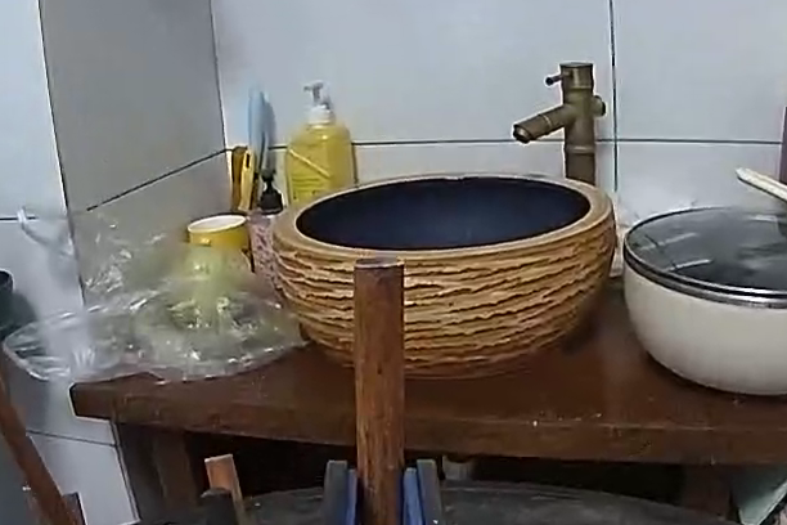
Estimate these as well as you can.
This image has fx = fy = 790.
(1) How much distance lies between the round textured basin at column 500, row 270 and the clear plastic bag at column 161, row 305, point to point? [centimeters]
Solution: 39.5 cm
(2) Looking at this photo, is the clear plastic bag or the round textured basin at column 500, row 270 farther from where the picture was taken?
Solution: The clear plastic bag
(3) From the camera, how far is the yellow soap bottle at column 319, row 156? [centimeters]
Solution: 110.0 cm
